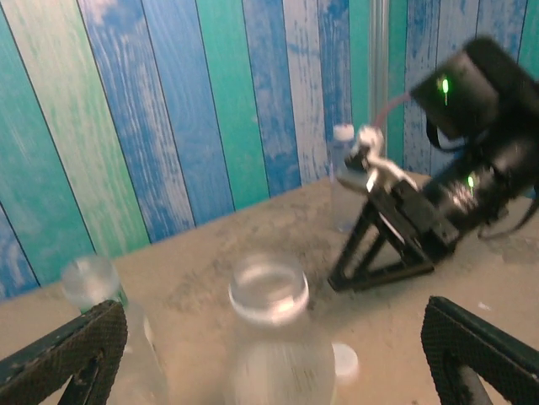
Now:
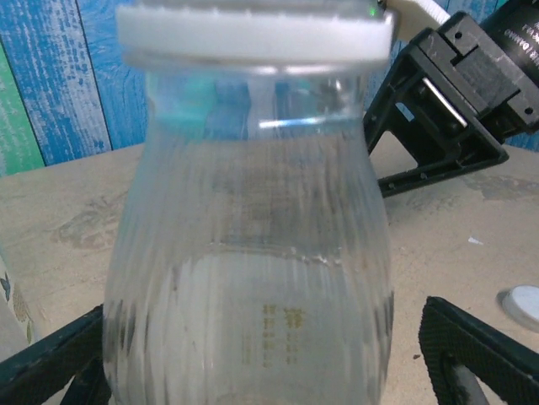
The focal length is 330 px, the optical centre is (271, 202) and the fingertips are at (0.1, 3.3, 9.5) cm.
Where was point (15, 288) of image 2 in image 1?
[152, 345]
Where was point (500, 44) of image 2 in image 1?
[431, 193]
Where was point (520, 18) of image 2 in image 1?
[448, 177]
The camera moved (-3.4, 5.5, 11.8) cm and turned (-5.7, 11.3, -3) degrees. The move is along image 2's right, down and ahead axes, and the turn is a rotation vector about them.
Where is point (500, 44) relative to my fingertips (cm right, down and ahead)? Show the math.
Same point in image 1: (431, 193)
Lens distortion: small
With the camera's turn undone = (431, 193) rotated by (5.7, -11.3, 3) degrees = (359, 168)
Disparity in x = 359 - 500 = -141 px
Pixels from centre = 359 - 271 = 88 px
Depth = (focal length × move right - pixels from centre × move ahead) / disparity = (330 × (-3.4) - 88 × 11.8) / (-141) = (-1122 - 1038.4) / (-141) = -2160.4 / (-141) = 15.3 cm
Right of the camera ≈ 10.8 cm
Down from the camera ≈ -7.4 cm
Offset = (right, down, depth) - fingertips = (10.8, -7.4, 15.3) - (0.1, 3.3, 9.5) = (10.7, -10.7, 5.8) cm
Between the fingers? no
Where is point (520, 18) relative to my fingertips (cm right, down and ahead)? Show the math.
Same point in image 1: (448, 177)
Lens distortion: small
With the camera's turn undone = (448, 177) rotated by (5.7, -11.3, 3) degrees = (374, 154)
Disparity in x = 374 - 520 = -146 px
Pixels from centre = 374 - 271 = 103 px
Depth = (focal length × move right - pixels from centre × move ahead) / disparity = (330 × (-3.4) - 103 × 11.8) / (-146) = (-1122 - 1215.4) / (-146) = -2337.4 / (-146) = 16.0 cm
Right of the camera ≈ 12.3 cm
Down from the camera ≈ -9.0 cm
Offset = (right, down, depth) - fingertips = (12.3, -9.0, 16.0) - (0.1, 3.3, 9.5) = (12.2, -12.3, 6.5) cm
Between the fingers? no
